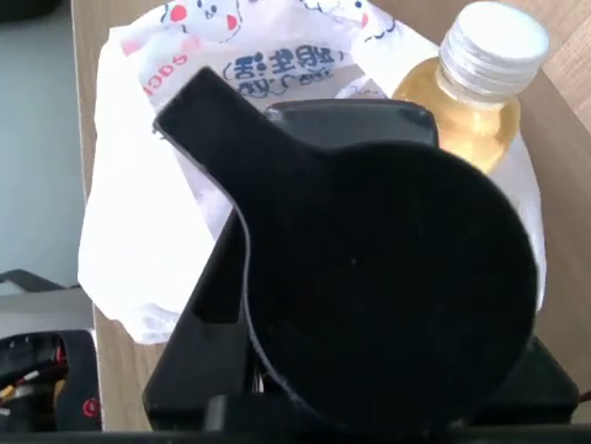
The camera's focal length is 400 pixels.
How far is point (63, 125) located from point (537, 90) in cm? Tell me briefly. A straight line from point (63, 125) to point (537, 90) would be 123.2 centimeters long.
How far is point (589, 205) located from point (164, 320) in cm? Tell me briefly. A straight line from point (589, 205) to point (164, 320) would be 38.3 centimeters long.
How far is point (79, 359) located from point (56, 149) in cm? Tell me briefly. A straight line from point (79, 359) to point (56, 149) would be 71.3 centimeters long.
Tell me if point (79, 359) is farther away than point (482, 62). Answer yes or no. yes
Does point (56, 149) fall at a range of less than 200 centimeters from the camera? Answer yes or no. yes
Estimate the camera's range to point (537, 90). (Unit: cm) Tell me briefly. The depth of point (537, 90) is 43.6 centimeters.
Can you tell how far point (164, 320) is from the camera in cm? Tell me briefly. The camera sees point (164, 320) at a depth of 24.1 centimeters.
